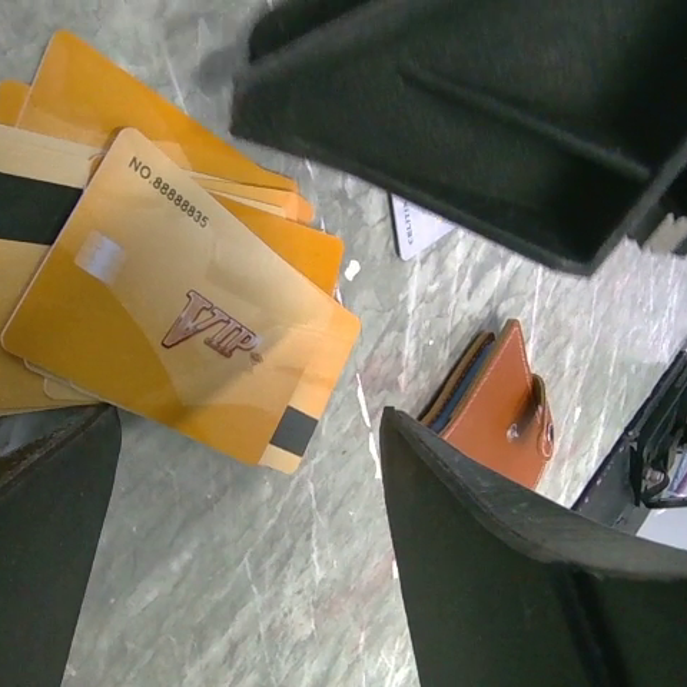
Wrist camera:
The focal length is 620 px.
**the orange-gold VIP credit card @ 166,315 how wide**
5cm

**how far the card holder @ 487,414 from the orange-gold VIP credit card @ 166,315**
17cm

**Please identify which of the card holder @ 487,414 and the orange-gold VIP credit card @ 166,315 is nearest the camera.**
The orange-gold VIP credit card

